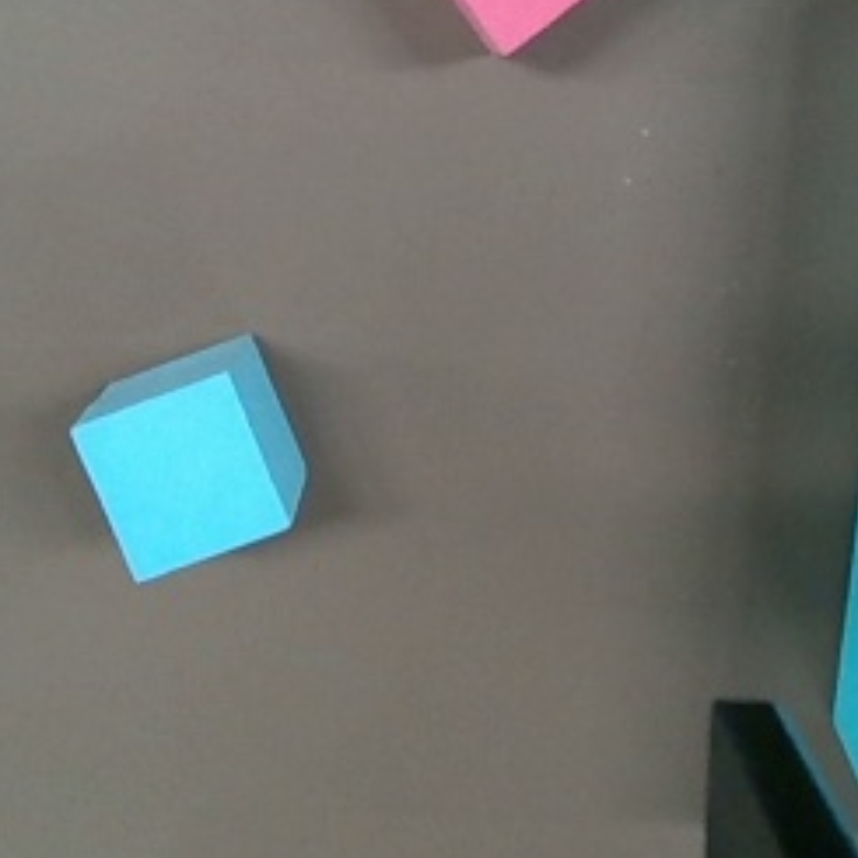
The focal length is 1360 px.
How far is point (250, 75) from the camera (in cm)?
50.3
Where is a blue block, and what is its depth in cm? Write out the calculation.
Pixel: (187, 450)
Endpoints: (100, 497), (285, 423)
Span in pixels = √((285 − 100)² + (497 − 423)²) = 199 px
Actual span ≈ 6.9 cm
Depth = focal length × actual span / span in pixels = 1360 × 6.9 / 199 = 47.2 cm
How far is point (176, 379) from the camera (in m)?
0.472
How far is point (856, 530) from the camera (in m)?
0.528
